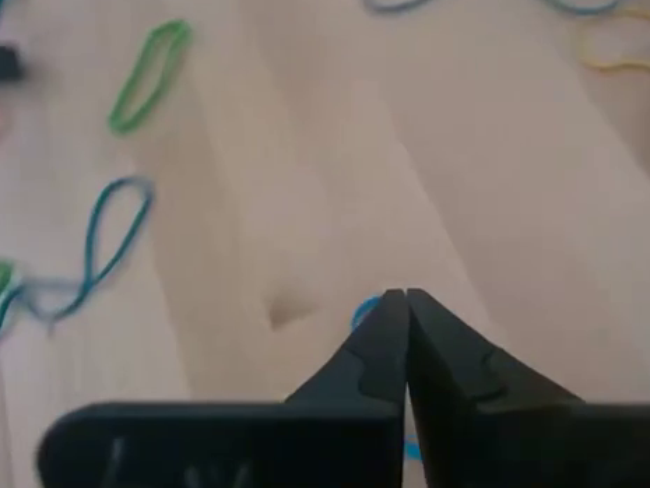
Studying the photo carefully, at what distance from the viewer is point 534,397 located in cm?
5.8

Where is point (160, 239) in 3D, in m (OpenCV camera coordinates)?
(-0.085, -0.002, 0.243)

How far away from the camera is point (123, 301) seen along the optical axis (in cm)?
23.7

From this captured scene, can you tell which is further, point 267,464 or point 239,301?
point 239,301

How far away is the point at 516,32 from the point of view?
23.0 cm

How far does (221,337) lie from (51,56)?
0.23m

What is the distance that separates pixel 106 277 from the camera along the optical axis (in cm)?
24.3

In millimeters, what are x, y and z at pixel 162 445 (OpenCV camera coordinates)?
(-12, 15, 35)

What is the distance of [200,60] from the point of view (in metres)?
0.27

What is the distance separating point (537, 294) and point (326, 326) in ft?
0.31

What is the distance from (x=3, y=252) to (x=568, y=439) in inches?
11.86

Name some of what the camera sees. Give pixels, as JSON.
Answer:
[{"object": "blue band", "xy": [364, 313]}]

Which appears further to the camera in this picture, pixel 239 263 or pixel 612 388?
pixel 239 263

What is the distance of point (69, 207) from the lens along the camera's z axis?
26.4 centimetres

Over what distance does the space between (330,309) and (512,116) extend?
129mm

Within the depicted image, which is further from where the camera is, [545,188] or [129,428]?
[545,188]

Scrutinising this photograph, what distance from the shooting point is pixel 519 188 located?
205 mm

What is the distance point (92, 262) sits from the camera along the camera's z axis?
0.25 meters
